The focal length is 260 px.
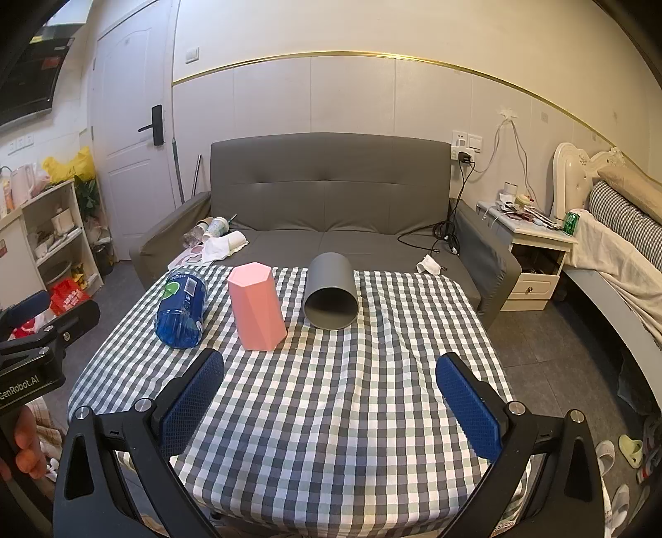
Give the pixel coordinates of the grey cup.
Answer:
(331,291)

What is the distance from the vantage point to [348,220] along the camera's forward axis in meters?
1.124

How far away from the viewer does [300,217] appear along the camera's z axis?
113.8 cm

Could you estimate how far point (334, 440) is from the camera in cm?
20.1

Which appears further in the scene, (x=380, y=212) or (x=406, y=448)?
(x=380, y=212)

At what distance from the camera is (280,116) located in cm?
102.3

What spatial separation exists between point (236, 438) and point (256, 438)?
0.066ft

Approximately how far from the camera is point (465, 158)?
0.979m

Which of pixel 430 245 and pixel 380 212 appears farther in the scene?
pixel 380 212

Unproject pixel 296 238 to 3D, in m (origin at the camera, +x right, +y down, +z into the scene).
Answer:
(-0.146, -0.168, 1.068)

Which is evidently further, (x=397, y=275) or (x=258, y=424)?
(x=397, y=275)

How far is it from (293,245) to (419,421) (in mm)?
880

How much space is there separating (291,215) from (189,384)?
1.119 m

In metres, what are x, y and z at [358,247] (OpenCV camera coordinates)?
(0.110, -0.120, 1.001)

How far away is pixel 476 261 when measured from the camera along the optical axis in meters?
0.827

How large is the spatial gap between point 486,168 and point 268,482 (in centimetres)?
144.4

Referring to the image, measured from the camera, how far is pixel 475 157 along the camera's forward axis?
103.4 centimetres

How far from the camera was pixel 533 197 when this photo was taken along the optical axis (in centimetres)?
108.0
